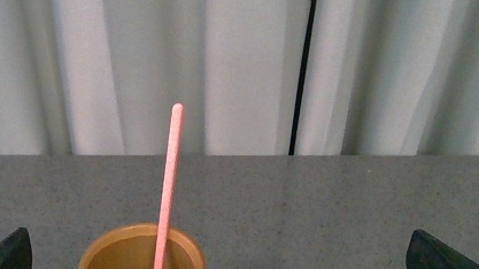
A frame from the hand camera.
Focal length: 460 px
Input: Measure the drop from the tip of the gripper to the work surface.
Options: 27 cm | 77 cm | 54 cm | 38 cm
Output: 27 cm
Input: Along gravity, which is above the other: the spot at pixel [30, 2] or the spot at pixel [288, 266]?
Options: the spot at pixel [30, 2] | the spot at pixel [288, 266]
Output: the spot at pixel [30, 2]
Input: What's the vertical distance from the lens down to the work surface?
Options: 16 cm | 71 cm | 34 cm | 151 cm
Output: 34 cm
